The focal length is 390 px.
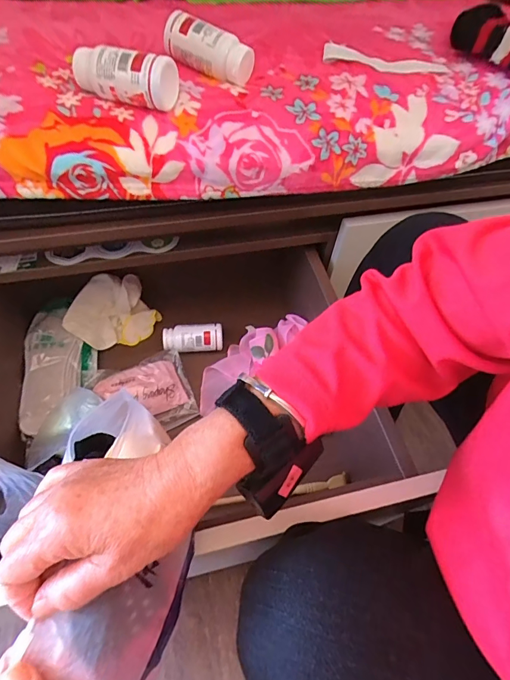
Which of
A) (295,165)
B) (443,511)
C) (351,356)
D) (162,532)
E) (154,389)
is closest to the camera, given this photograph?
(162,532)

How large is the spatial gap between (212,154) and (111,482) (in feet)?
1.168

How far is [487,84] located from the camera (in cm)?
50.3

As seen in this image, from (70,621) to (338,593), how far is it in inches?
6.42

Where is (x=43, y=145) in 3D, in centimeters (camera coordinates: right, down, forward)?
(-21.6, -19.9, 39.9)

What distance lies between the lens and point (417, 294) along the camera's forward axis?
25.8 centimetres

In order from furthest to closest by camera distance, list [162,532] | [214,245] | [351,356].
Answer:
1. [214,245]
2. [351,356]
3. [162,532]

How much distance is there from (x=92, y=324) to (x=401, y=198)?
0.552 metres

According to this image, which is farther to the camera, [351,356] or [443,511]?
[443,511]

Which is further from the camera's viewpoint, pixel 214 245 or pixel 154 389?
pixel 154 389

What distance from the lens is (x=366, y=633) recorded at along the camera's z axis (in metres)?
0.230

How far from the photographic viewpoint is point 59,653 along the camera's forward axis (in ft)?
0.729

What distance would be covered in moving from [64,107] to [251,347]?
42.1 centimetres

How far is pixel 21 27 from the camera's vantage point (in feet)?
1.659

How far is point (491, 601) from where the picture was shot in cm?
23.3

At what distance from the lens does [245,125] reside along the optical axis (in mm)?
443

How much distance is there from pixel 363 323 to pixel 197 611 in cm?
55.7

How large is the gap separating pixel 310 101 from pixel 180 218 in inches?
8.29

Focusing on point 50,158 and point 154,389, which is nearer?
point 50,158

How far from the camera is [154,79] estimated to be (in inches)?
15.82

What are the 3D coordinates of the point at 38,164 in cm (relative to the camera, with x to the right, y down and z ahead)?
(-22.1, -18.0, 39.7)

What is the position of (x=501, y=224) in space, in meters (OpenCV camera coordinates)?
(0.166, -0.078, 0.263)

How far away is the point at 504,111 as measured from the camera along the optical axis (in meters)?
0.485
